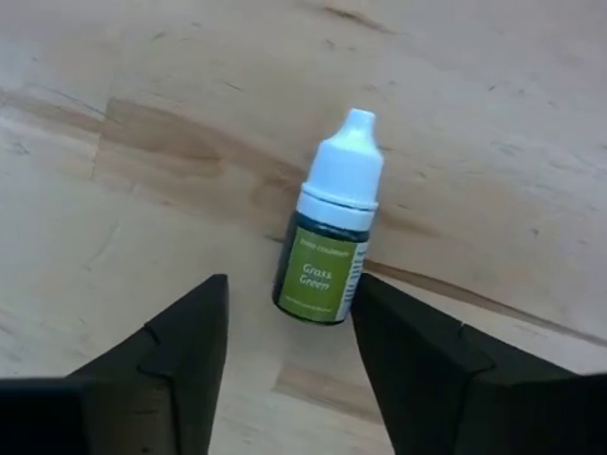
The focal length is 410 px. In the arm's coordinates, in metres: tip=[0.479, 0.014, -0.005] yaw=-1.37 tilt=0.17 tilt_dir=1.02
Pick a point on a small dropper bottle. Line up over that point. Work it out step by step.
Small dropper bottle: at (325, 247)
Going straight down, the gripper lands at: (300, 295)
Error right in the image ≈ 0.005 m
Error up in the image ≈ 0.018 m
Image right, in the arm's axes = (cos(yaw), sin(yaw)) = (cos(-1.37), sin(-1.37)) = (0.199, -0.980)
Image up, in the arm's axes = (-sin(yaw), cos(yaw)) = (0.980, 0.199)
Move = error right × image right + error up × image up = 0.005 × (0.199, -0.980) + 0.018 × (0.980, 0.199) = (0.019, -0.001) m
New position = tip + move = (0.479, 0.014) + (0.019, -0.001) = (0.498, 0.013) m
Length of the move = √(0.019² + (-0.001)²) = 0.019 m
Lined up to begin with (within 0.02 m)? 0.019 < 0.02, so yes
